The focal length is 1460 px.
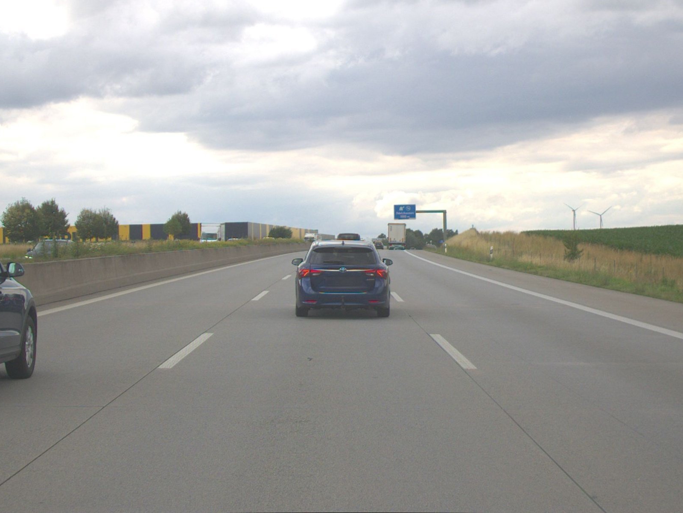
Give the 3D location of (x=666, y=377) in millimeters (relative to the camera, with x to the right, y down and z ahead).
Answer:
(3561, 1316, 16008)

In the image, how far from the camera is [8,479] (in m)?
9.11

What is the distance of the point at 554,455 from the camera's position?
10308 mm

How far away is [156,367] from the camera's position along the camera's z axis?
16750 mm

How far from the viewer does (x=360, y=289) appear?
24905mm

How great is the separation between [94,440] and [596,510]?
424cm

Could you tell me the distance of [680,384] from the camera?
1518cm

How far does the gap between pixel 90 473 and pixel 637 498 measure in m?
3.41

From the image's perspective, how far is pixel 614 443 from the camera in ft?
35.4

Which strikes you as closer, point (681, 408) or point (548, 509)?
point (548, 509)

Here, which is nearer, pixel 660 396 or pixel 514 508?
pixel 514 508

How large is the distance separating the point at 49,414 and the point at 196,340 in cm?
862

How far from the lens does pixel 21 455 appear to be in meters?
10.1

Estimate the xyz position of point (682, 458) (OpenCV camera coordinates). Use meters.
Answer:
(2.43, 1.42, 10.41)

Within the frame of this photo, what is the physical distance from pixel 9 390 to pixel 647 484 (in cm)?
731

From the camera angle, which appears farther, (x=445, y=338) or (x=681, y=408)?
(x=445, y=338)

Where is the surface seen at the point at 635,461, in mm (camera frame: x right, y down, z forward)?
(2024, 1402, 10071)

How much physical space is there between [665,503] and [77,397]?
671 centimetres

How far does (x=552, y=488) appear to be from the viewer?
8935 mm

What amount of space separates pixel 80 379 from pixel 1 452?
501 centimetres

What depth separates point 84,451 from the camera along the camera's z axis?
10325 mm

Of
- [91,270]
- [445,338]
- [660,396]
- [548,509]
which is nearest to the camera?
[548,509]

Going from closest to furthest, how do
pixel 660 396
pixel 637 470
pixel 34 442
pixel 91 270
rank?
pixel 637 470 < pixel 34 442 < pixel 660 396 < pixel 91 270
